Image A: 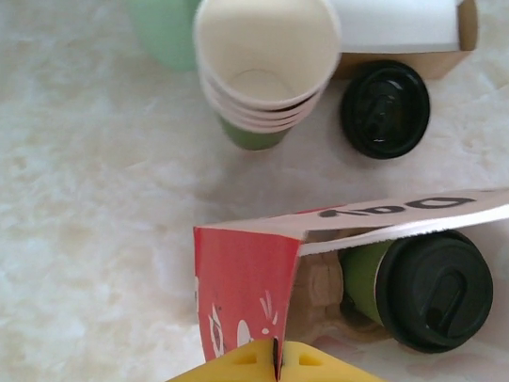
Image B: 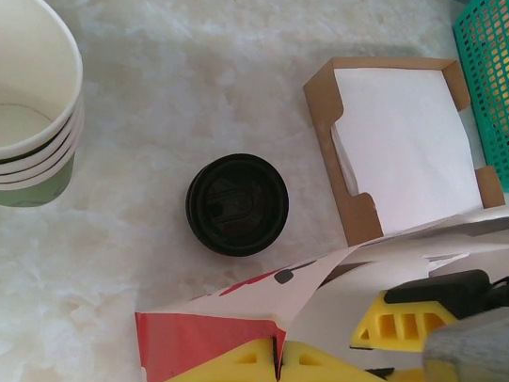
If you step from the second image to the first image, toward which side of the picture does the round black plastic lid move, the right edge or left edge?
right edge
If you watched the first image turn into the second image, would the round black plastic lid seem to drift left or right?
left
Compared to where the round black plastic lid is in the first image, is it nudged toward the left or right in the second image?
left
